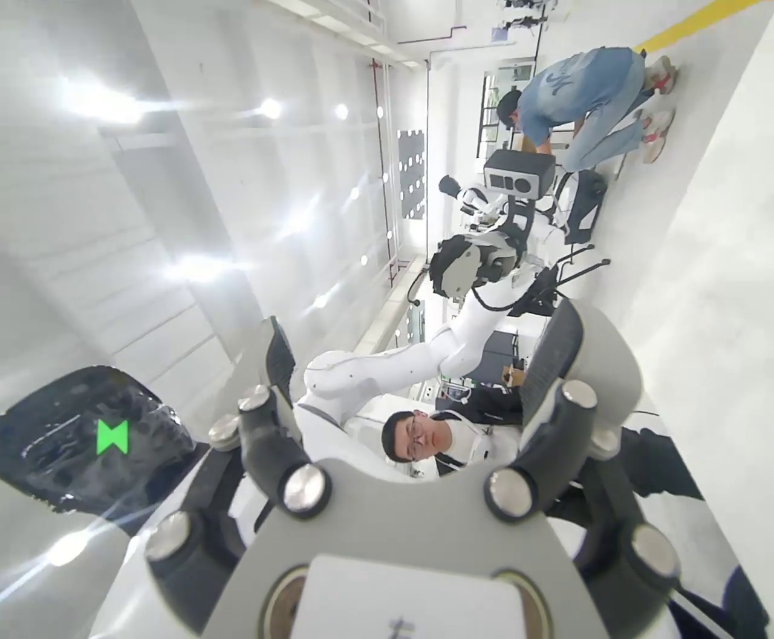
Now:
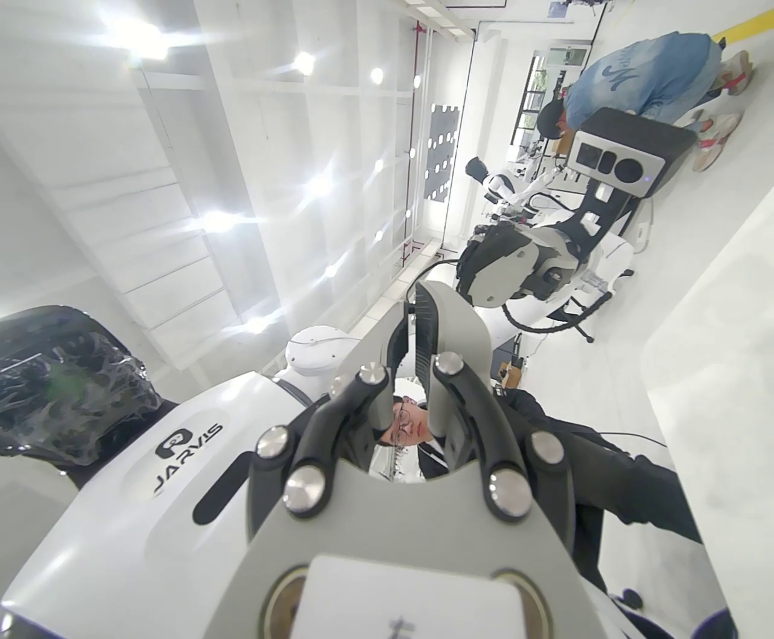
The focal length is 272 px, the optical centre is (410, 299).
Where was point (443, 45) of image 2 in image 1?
[400, 77]
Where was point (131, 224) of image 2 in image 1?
[114, 283]
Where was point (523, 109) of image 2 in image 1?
[483, 124]
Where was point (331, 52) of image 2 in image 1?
[296, 97]
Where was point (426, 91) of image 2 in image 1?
[390, 120]
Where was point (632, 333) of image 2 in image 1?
[618, 317]
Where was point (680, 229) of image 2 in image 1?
[641, 216]
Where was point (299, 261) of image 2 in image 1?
[287, 295]
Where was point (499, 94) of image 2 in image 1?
[457, 115]
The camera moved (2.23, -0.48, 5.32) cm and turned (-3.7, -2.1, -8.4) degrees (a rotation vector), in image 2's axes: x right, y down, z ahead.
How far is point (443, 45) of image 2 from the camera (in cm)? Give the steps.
In image 1: (400, 77)
Lens distortion: small
Without the rotation = (400, 77) rotated by (3.7, 2.1, 8.4) degrees = (445, 47)
Parallax in x = 445 - 443 = 2 px, too small to triangulate
Depth ≈ 553.3 cm
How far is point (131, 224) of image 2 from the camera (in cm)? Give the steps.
In image 1: (114, 283)
Lens distortion: small
Without the rotation = (114, 283) rotated by (3.7, 2.1, 8.4) degrees = (138, 225)
Parallax in x = 138 - 131 = 7 px, too small to triangulate
Depth ≈ 278.2 cm
